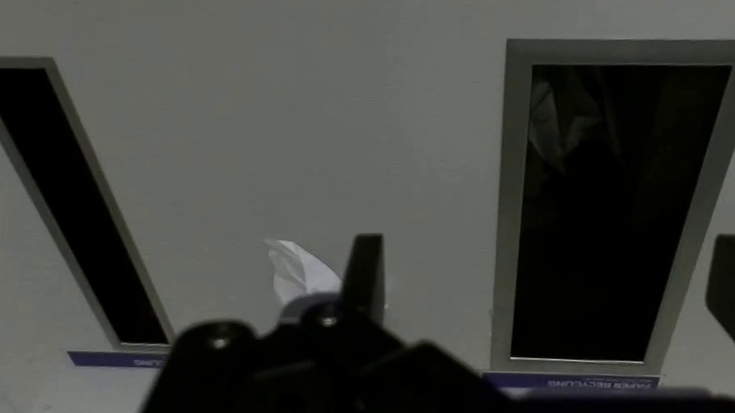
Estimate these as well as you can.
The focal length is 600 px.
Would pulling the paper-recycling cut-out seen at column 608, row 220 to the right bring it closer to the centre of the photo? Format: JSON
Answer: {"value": "no"}
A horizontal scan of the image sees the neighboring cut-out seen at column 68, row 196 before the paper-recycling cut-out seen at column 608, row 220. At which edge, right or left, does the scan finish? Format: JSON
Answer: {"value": "right"}
